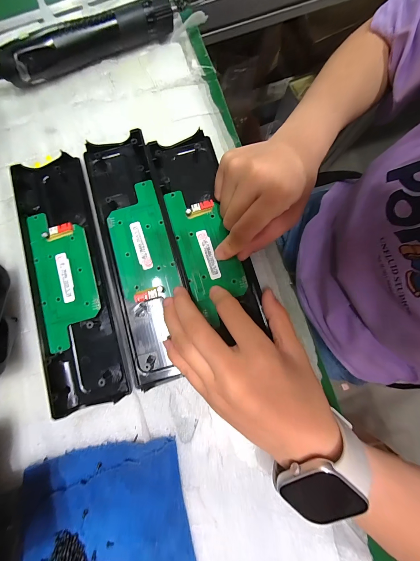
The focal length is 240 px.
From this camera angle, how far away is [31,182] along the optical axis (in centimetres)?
23.5

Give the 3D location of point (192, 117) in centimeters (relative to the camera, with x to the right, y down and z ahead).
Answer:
(-2.1, -18.6, 26.5)

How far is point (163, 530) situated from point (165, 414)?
0.087m

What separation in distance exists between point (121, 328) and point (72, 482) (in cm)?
13.4

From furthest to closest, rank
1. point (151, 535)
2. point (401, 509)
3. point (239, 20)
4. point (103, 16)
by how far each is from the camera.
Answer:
point (239, 20) > point (103, 16) > point (151, 535) > point (401, 509)

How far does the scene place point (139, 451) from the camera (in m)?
0.219

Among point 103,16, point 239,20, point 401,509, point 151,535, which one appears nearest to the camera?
point 401,509

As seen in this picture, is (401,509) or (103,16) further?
(103,16)

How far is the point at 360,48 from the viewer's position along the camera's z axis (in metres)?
0.256

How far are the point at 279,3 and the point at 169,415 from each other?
57.0 cm

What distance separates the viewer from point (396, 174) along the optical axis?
0.230m

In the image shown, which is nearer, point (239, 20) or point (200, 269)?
point (200, 269)

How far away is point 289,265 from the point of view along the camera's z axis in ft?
1.379

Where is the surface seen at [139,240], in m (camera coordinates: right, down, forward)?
(-0.071, -0.041, 0.233)

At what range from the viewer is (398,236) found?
0.241 meters

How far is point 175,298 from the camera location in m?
0.202

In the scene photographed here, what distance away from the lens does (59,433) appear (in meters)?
0.216

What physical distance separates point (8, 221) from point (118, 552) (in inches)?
12.56

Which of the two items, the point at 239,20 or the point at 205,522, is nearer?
the point at 205,522

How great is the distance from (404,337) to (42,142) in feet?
1.434

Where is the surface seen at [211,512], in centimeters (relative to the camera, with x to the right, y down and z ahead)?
(-0.1, 19.6, 22.1)

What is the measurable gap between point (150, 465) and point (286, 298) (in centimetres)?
19.2

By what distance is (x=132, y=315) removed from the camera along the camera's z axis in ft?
0.761
